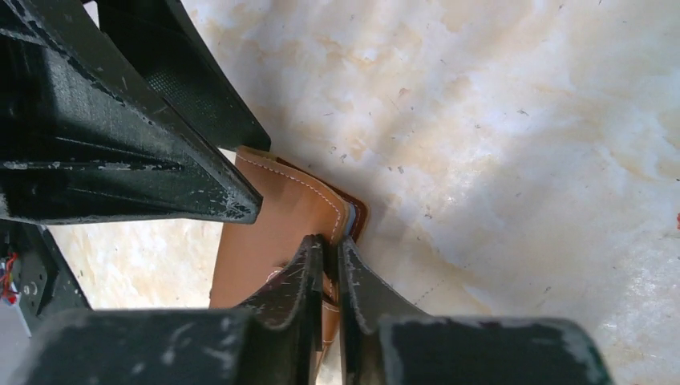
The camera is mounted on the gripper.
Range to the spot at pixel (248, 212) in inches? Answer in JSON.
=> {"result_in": 5.5}
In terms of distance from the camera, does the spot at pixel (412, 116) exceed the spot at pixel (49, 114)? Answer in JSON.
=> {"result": true}
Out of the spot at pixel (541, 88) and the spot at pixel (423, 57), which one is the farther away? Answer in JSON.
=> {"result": "spot at pixel (423, 57)"}
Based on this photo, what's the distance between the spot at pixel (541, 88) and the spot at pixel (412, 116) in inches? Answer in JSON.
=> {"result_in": 1.8}
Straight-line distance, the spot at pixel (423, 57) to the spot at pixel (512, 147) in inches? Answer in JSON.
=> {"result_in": 1.9}
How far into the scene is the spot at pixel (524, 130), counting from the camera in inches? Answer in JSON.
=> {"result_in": 4.7}
